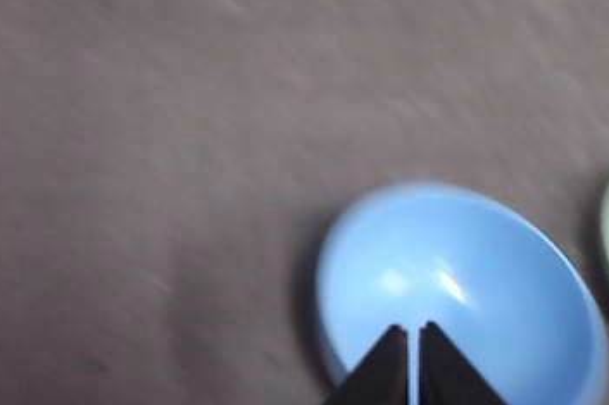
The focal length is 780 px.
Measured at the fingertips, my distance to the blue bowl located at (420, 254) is 28.0 centimetres.
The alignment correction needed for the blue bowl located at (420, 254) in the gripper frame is 0.2 centimetres right and 11.5 centimetres down.
